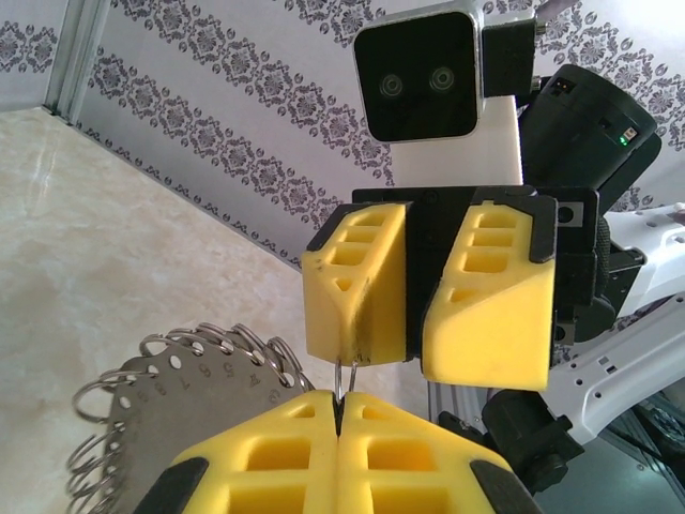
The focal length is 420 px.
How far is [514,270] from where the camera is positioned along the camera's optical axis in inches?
4.01

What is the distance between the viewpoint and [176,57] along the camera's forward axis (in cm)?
65.3

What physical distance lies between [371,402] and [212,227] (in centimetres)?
58.3

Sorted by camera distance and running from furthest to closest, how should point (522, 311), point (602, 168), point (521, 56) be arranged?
1. point (602, 168)
2. point (521, 56)
3. point (522, 311)

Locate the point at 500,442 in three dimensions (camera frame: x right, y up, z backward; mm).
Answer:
(166, -184, -421)

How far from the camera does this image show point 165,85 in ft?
2.21

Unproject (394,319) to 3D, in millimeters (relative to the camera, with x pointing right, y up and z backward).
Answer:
(20, -20, -143)

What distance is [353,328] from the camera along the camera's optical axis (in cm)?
10.5

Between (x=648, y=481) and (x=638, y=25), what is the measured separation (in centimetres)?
74.9

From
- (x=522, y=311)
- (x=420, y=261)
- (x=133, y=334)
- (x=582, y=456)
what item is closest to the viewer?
(x=522, y=311)

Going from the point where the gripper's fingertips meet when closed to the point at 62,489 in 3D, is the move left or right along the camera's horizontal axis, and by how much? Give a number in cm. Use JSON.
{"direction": "left", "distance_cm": 18.2}

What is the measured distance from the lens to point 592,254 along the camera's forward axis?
14.9 centimetres

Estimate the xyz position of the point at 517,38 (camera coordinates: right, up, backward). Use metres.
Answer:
(0.060, 0.074, -0.138)

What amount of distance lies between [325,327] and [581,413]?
15.03 inches

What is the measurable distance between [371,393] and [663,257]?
350mm

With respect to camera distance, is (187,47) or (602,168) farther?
(187,47)

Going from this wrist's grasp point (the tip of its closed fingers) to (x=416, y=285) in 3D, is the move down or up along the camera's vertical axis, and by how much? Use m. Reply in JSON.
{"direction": "up", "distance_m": 0.024}

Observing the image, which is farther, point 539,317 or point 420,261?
point 420,261

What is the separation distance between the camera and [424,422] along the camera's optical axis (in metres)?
0.08

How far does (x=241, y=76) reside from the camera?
648mm

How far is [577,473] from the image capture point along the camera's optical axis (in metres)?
0.65

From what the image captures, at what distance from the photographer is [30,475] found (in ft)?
0.90

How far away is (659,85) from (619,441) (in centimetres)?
64.5

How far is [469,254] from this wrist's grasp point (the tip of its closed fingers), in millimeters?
53

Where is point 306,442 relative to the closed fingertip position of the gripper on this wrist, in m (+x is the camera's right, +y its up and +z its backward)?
(-0.006, 0.003, 0.022)

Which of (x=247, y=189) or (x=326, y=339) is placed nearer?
(x=326, y=339)

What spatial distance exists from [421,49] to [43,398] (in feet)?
1.15
